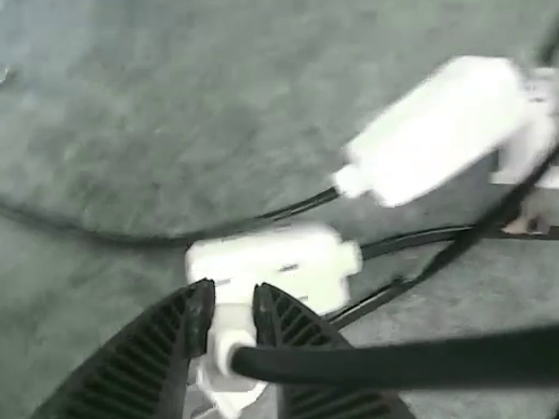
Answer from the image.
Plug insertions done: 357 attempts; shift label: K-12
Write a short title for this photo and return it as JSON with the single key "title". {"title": "Gripper Among White Blocks and Black Cables"}
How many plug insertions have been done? 357 attempts
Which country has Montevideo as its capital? Montevideo is the capital of Uruguay.
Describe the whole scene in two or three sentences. A gripper with black ribbed fingers holds a white piece attached to a black cable. Around it, white oblong blocks with black cables lie on a grey-green surface. The picture is somewhat blurry.
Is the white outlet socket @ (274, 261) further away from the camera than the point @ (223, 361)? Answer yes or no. yes
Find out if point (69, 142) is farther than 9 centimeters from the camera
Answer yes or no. yes
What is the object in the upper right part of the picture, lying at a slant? A white oblong block
